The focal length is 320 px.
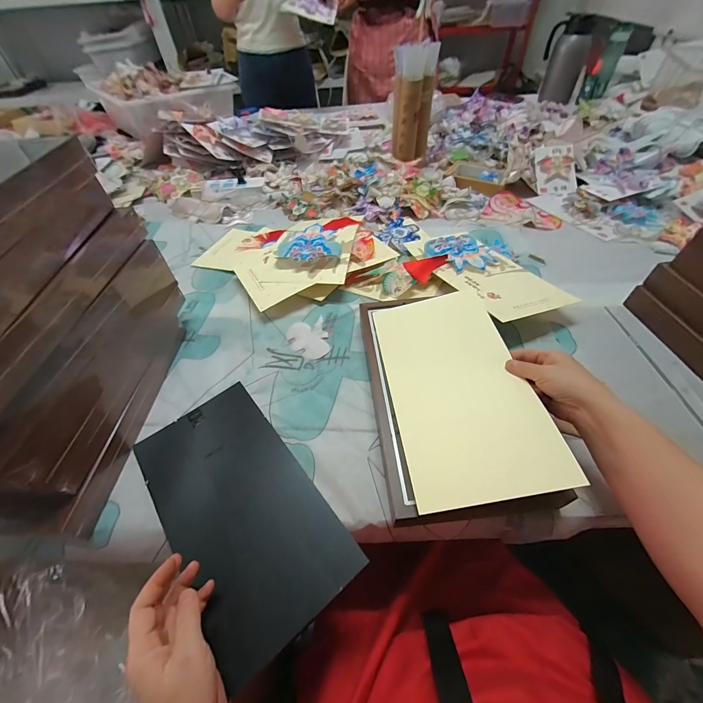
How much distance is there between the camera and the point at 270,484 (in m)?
0.420

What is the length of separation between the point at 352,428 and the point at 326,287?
0.966 ft

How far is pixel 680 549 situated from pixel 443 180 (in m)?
0.927

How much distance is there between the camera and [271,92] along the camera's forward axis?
5.722 ft

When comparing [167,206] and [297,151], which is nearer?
[167,206]

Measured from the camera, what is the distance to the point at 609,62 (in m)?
1.383

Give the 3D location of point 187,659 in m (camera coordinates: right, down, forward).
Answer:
(-0.129, 0.242, 0.252)

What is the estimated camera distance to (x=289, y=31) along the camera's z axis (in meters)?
1.519

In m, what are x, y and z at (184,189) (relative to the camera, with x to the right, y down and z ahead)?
(-0.512, -0.498, 0.986)

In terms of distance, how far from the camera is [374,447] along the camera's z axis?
44.3 cm

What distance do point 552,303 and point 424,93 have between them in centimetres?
76.8

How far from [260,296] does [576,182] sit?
937mm

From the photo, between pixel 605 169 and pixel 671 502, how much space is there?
3.364ft

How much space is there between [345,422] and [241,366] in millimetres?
212

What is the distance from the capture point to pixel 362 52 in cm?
152.4

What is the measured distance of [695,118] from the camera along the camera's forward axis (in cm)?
88.9

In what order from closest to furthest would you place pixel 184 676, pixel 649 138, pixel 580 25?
pixel 184 676 < pixel 649 138 < pixel 580 25

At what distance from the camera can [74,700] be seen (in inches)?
15.43

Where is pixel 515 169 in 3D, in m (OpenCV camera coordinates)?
(0.452, -0.500, 0.884)

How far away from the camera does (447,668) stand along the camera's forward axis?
340mm

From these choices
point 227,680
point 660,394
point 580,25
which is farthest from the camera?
point 580,25

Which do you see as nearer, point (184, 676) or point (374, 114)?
point (184, 676)

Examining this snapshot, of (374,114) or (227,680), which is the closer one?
(227,680)
